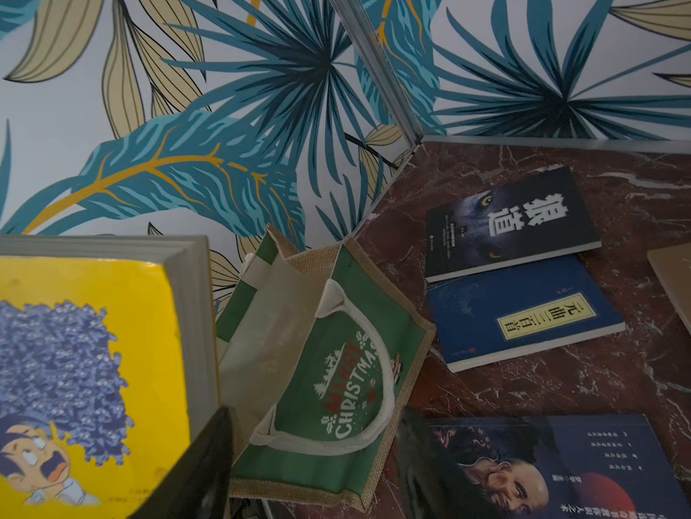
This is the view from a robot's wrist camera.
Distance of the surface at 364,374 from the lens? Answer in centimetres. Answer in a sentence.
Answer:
The distance from the camera to the surface at 364,374 is 36.2 cm.
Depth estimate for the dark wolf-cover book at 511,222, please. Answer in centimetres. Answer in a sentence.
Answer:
The dark wolf-cover book at 511,222 has a depth from the camera of 46.6 cm.
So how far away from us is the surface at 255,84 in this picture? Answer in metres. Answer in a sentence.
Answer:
From where the picture was taken, the surface at 255,84 is about 0.510 m away.
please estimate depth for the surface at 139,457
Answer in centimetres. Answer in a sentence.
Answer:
Looking through the camera, the surface at 139,457 is about 13.2 cm away.
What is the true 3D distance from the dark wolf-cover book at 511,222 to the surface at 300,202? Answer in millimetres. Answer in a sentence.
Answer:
The distance separating the dark wolf-cover book at 511,222 and the surface at 300,202 is roughly 394 mm.
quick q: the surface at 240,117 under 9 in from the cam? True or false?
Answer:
False.
